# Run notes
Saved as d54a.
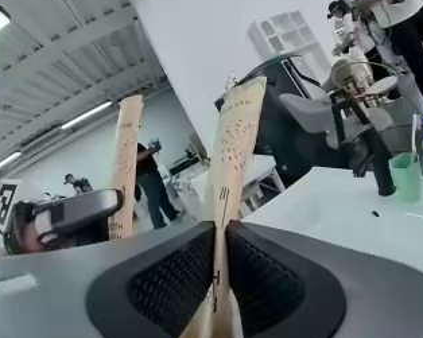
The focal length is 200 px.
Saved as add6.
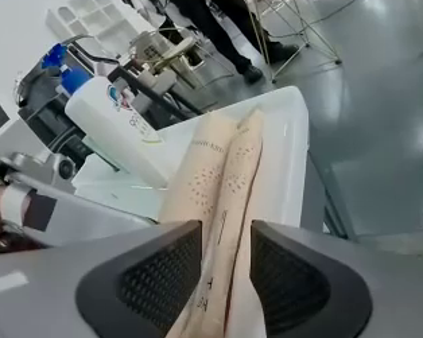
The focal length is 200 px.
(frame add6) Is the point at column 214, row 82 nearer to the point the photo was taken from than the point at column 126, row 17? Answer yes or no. yes
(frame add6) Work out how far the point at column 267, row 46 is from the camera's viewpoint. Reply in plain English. Roughly 1184mm from the viewpoint.
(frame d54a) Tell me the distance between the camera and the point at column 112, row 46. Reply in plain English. That's 2571mm.
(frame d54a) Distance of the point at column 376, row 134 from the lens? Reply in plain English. 377mm.
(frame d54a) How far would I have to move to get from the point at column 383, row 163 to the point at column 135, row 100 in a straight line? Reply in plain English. It comes to 517mm.
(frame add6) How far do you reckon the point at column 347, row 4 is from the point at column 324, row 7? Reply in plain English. It's about 268mm.
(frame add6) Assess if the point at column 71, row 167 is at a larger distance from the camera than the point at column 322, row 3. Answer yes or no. no
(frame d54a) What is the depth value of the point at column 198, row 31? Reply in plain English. Its depth is about 2369mm.
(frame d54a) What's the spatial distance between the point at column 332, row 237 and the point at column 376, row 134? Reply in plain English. Looks like 326mm.
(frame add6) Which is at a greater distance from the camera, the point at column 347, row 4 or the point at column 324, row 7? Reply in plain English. The point at column 324, row 7 sits farther back.
